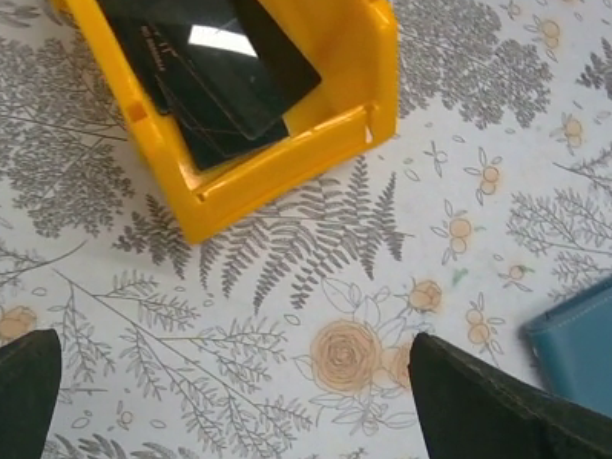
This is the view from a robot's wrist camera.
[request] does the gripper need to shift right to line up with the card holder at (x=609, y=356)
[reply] yes
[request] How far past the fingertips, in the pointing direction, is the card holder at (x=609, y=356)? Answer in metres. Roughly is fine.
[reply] 0.10
